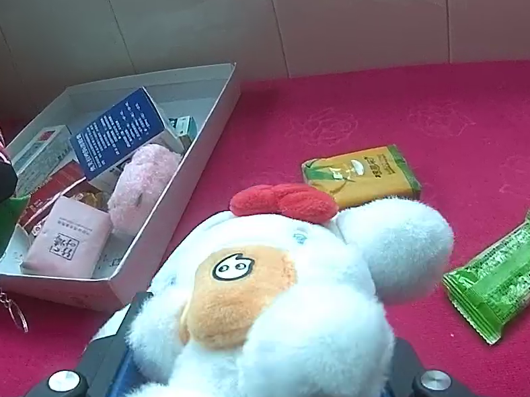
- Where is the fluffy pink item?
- In the open white box
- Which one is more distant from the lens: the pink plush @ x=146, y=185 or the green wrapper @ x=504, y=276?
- the pink plush
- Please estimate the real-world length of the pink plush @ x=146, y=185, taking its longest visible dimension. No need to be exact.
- about 76 millimetres
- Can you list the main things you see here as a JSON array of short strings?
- ["white plush toy", "open white box", "blue box", "fluffy pink item", "pink packet", "yellow and green packet", "green packet", "red tablecloth"]
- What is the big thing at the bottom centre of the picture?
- It is a white plush toy with a red crest and an orange patch.
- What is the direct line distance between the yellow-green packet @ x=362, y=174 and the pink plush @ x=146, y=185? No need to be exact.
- about 152 millimetres
